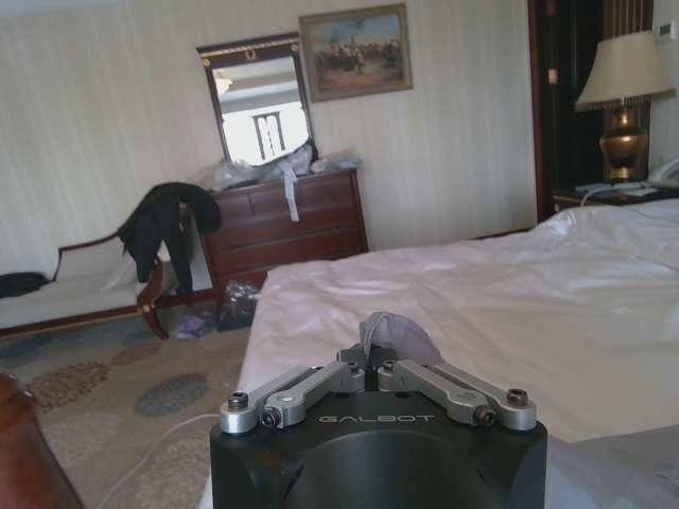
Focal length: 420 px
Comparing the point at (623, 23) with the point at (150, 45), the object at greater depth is the point at (150, 45).
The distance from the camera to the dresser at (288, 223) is 2.97 meters.
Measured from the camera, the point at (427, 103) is 3.35 meters away.
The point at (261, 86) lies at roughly 3.15 meters from the camera.
